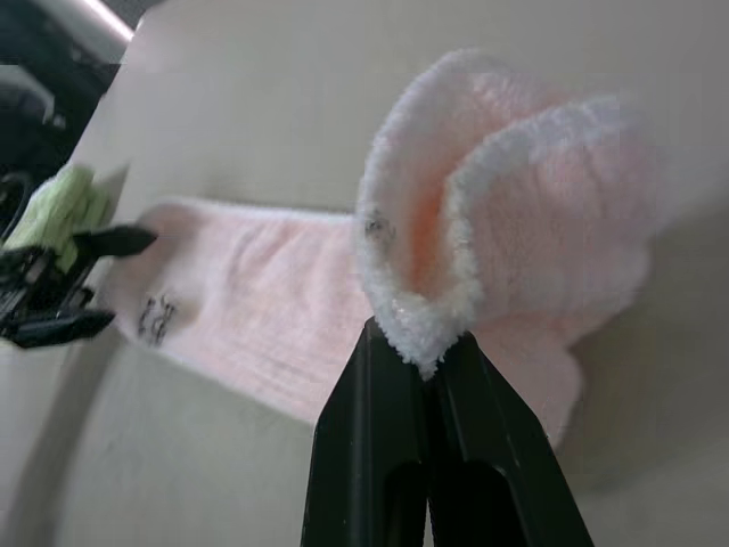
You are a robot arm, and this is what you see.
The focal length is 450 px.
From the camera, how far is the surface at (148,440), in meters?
About 0.291 m
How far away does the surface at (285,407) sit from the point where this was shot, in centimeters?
About 23.9 cm
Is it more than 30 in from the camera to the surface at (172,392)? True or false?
False
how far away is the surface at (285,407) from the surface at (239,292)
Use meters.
About 0.089 m
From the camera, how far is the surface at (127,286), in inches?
About 14.6 in
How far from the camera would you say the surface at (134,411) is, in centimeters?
About 31.2 cm
